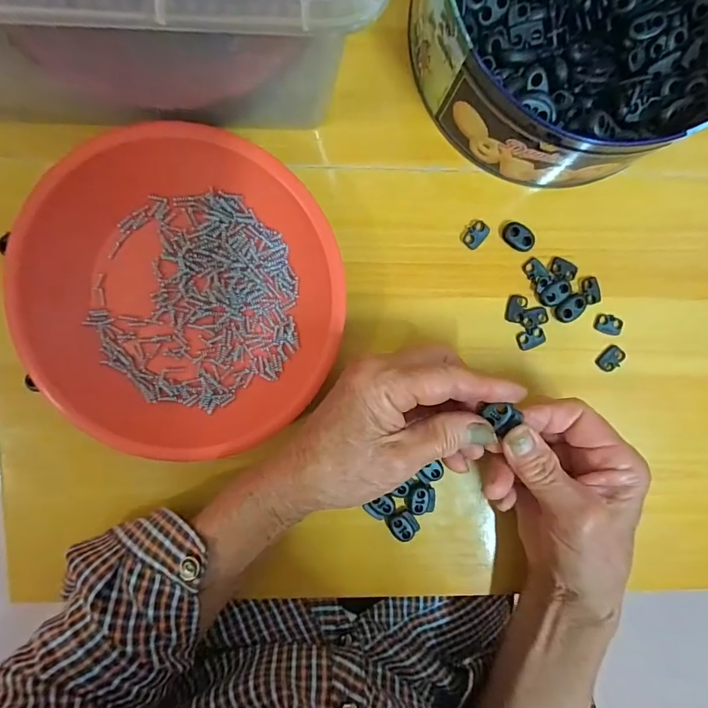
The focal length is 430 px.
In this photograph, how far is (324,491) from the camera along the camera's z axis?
0.223 meters

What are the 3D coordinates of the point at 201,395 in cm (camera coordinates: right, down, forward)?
(-10.2, 2.8, 28.9)

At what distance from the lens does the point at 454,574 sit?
1.056 feet

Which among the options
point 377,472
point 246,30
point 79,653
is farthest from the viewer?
point 79,653

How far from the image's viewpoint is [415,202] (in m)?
0.285

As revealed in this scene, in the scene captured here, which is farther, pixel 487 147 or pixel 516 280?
pixel 516 280

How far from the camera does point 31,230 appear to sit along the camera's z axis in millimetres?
251

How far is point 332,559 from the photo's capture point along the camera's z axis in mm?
318

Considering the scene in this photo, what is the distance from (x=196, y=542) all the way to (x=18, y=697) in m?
0.125

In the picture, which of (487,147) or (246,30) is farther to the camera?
(487,147)

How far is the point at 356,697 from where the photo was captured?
0.869ft

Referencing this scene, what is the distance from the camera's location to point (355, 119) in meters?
0.284

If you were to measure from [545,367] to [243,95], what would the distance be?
0.257 meters

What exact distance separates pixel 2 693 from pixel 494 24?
1.499ft

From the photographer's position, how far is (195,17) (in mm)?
137

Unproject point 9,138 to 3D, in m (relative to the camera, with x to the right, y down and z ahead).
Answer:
(-0.208, -0.130, 0.261)

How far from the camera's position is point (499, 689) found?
1.007 ft

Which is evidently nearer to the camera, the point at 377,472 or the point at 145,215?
the point at 377,472

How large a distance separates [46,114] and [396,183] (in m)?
0.213

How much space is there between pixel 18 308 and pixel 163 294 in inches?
3.12

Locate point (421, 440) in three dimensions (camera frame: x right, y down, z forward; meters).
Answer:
(0.035, 0.045, 0.229)

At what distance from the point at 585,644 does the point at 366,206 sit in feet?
1.006

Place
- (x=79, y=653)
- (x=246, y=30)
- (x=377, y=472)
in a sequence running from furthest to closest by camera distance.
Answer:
(x=79, y=653) > (x=377, y=472) > (x=246, y=30)
